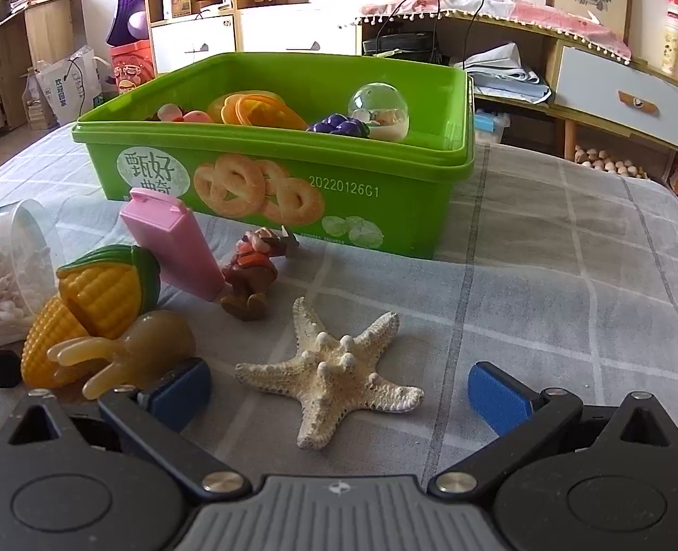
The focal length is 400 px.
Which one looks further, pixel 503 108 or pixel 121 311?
pixel 503 108

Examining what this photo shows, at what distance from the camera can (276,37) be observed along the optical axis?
1019 millimetres

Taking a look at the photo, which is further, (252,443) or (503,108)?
(503,108)

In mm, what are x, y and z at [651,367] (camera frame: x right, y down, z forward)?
(156, 46, 149)

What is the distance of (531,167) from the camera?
0.997 feet

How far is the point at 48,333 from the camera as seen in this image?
12.7 centimetres

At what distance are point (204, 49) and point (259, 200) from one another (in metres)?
1.207

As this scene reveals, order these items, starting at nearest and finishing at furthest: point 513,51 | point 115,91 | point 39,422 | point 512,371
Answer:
point 39,422 → point 512,371 → point 513,51 → point 115,91

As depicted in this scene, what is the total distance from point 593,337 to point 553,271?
0.157 feet

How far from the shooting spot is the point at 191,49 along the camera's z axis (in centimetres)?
111.6

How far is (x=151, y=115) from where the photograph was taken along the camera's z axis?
0.927 feet

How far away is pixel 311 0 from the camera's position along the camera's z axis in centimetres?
104.2

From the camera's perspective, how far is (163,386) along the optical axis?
0.327 ft

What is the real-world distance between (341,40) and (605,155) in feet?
2.950

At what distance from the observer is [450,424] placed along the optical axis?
13.8cm

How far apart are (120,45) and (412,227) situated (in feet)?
5.352

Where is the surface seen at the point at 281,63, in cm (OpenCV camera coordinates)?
(-5.5, -20.4, 34.1)

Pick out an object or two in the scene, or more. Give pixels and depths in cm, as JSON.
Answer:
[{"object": "pink box", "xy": [177, 243], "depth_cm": 15.7}, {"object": "octopus", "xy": [139, 356], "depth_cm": 13.3}, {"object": "corn", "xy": [90, 307], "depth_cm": 13.6}, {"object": "tub", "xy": [283, 178], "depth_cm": 19.4}]
